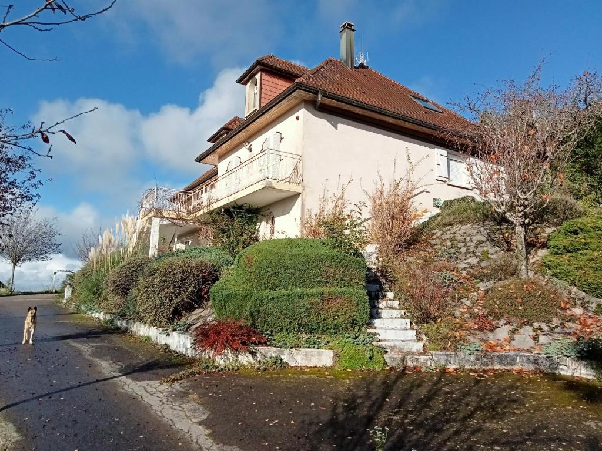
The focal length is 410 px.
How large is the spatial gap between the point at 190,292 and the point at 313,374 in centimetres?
420

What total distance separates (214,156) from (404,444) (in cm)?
1747

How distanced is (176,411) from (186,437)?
86cm

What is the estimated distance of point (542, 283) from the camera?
7.92 metres

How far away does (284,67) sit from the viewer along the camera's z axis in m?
17.2

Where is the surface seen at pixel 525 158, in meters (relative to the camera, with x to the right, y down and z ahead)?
(4.96, -1.48, 8.98)

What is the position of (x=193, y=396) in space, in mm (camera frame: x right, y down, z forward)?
(-1447, 2311, 5469)

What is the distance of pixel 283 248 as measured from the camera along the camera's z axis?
815cm

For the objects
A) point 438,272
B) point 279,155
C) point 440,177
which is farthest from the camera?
point 440,177

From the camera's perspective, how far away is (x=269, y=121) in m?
15.2

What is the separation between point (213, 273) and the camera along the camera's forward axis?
10.3m

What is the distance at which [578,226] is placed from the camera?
836cm

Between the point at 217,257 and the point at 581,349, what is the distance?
29.1 ft

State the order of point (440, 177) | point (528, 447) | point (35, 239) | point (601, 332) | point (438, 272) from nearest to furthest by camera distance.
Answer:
point (528, 447) < point (601, 332) < point (438, 272) < point (440, 177) < point (35, 239)

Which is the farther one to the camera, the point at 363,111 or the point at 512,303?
the point at 363,111

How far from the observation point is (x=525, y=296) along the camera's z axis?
24.8 feet

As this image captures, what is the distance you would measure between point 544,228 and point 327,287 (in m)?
6.11

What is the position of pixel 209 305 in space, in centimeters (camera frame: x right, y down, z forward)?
(-216, 189, 957)

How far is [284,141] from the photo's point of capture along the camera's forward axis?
14281 mm

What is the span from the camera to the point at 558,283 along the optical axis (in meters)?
8.05

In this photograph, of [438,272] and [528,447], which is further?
[438,272]

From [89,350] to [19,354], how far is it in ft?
4.05

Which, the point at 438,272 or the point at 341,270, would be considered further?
the point at 438,272
